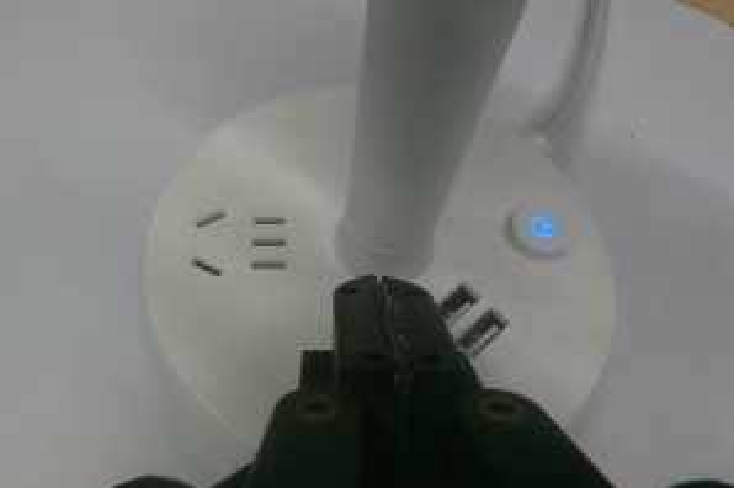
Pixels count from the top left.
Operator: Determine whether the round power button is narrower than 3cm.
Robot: Yes.
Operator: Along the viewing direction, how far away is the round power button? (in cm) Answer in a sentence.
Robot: The depth is 13.3cm.
